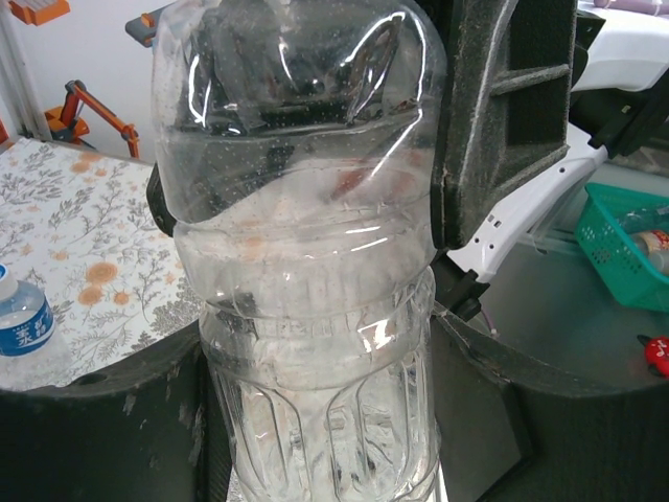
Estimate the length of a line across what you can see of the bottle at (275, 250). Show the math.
True span ≈ 5.1 cm
Edge pixels: (178, 250), (434, 250)
Span in the image = 434 - 178 = 256 px
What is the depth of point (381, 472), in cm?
9.9
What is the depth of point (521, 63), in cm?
11.2
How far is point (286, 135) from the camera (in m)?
0.066
